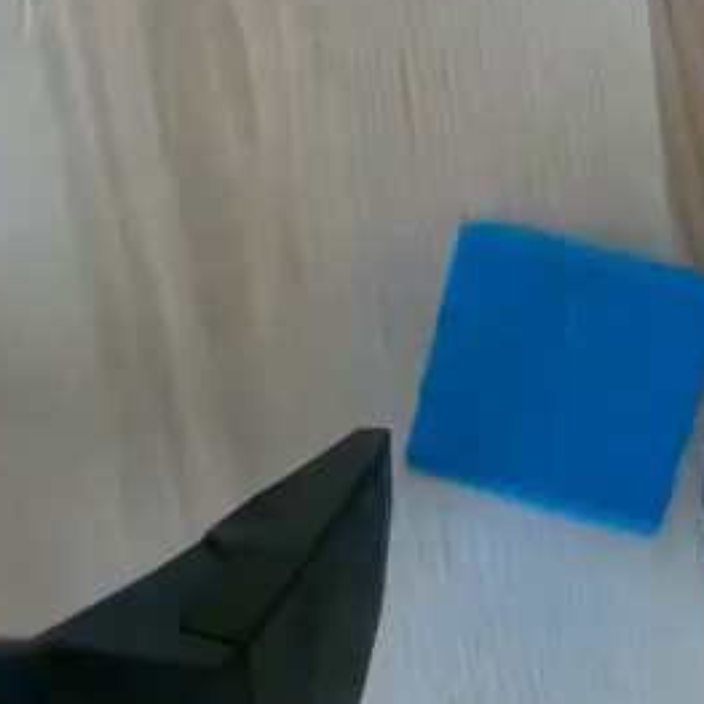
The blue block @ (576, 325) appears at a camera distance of 4.3 inches.
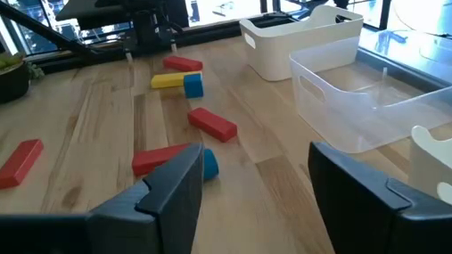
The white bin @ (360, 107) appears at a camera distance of 11.2 inches.
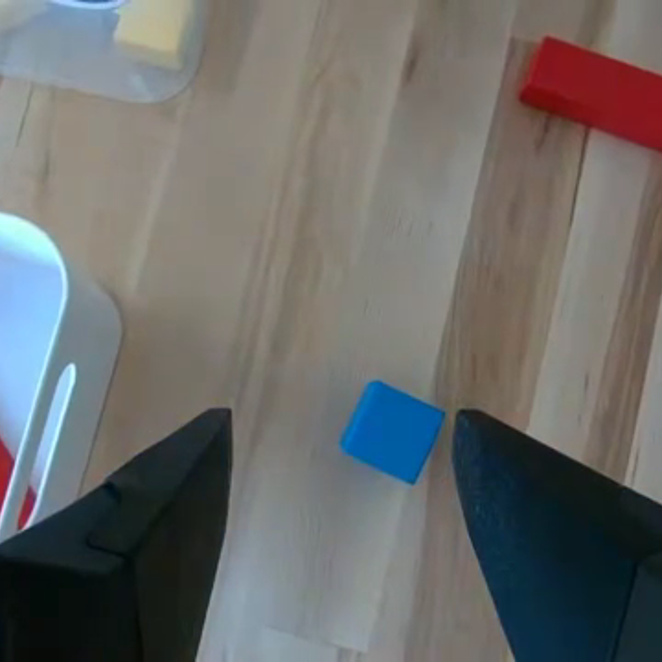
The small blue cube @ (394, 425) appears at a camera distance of 8.9 inches.
